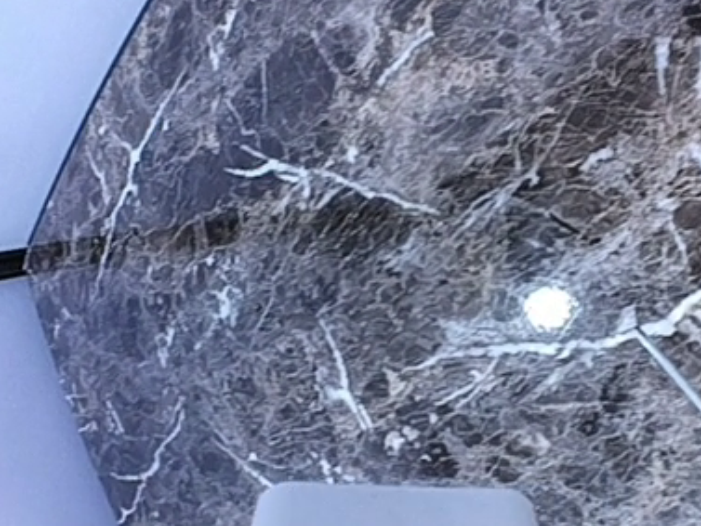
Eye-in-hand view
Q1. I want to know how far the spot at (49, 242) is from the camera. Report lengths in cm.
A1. Approximately 67.5 centimeters.

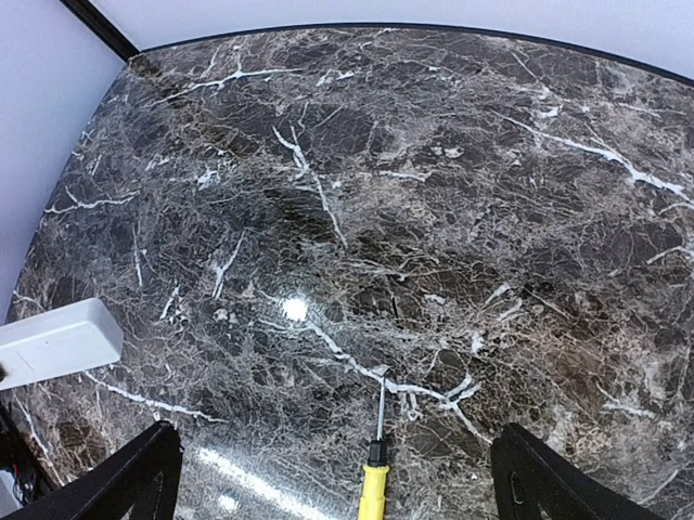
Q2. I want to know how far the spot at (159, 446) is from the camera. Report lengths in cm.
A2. Approximately 8.1 centimeters.

